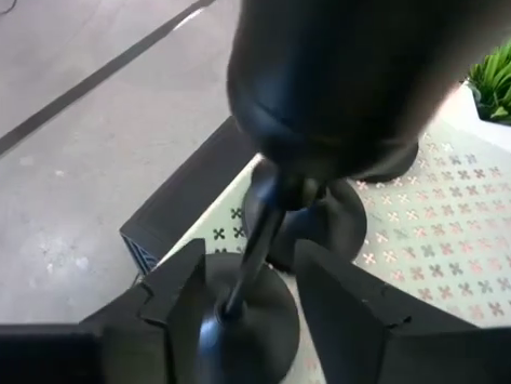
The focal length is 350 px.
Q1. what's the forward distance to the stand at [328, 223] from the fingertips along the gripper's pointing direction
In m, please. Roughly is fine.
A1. About 0.07 metres.

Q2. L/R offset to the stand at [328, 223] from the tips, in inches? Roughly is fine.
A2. Right 2 inches.

